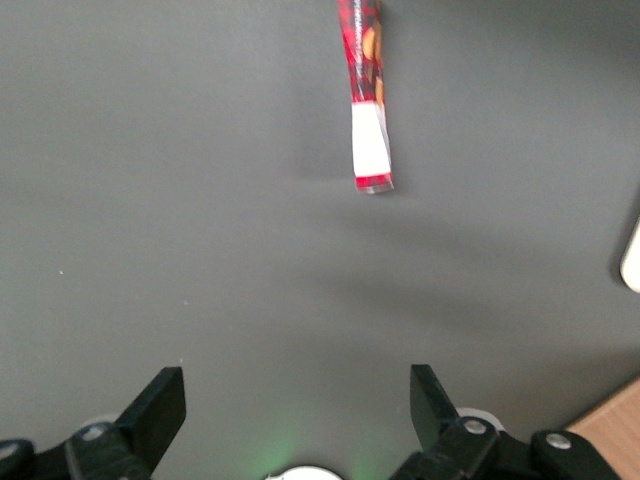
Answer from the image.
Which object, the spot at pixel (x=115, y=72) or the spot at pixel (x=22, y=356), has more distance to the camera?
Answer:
spot at pixel (x=22, y=356)
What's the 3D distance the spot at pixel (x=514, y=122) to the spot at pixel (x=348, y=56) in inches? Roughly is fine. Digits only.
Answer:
9
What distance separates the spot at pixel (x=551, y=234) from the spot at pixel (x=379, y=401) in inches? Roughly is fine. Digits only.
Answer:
14
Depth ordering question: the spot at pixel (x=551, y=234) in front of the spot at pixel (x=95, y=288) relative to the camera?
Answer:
yes
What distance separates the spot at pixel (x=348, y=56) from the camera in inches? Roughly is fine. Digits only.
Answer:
15
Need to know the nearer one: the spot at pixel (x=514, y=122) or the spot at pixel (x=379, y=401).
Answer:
spot at pixel (x=514, y=122)
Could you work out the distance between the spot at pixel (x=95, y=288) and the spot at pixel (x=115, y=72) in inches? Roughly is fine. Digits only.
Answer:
13
